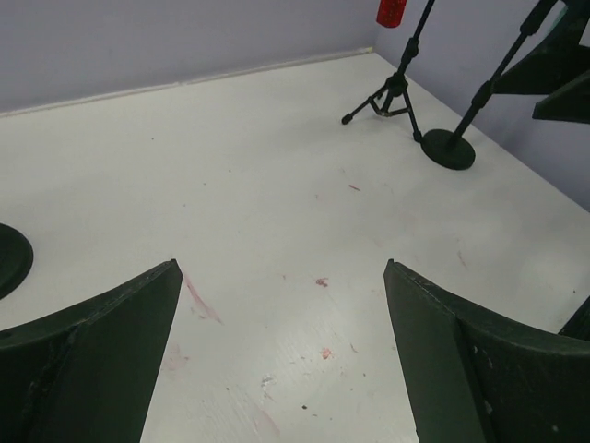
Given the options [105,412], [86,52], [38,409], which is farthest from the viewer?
[86,52]

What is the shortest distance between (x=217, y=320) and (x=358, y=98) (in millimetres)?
579

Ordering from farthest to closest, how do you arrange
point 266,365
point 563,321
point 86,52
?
point 86,52
point 563,321
point 266,365

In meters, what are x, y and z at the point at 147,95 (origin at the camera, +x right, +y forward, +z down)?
(-0.267, 0.640, -0.232)

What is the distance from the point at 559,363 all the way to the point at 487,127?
0.91 m

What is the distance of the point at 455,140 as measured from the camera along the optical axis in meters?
0.69

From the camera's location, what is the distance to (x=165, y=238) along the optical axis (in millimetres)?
463

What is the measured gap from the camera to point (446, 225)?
586mm

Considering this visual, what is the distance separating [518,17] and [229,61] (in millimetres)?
581

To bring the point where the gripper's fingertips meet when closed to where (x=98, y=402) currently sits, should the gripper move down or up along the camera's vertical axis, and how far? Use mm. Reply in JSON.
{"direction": "down", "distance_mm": 26}

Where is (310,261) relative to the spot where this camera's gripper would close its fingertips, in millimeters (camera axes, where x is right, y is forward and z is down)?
(24, 337, 29)

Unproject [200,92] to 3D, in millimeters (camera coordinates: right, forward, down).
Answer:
(-182, 676, -250)

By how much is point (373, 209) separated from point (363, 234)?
5.8cm

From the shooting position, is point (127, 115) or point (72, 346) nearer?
point (72, 346)

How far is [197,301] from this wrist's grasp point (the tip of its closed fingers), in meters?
0.30

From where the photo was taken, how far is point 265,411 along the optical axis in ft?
1.18

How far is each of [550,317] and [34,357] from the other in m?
0.61

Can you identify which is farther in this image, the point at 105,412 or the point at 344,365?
the point at 344,365

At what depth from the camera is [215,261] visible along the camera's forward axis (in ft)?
1.50

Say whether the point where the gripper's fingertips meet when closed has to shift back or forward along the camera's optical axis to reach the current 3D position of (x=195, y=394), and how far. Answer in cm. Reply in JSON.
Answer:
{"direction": "forward", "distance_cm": 20.8}

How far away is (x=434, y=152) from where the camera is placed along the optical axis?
0.69 metres

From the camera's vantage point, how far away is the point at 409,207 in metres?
0.59

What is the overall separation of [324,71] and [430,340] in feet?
2.70

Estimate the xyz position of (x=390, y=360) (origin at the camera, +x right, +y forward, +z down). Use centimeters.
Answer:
(10.9, 42.2, 15.8)

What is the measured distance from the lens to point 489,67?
2.539 feet

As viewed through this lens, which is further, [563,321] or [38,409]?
[563,321]

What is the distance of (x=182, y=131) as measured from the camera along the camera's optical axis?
59.9 centimetres
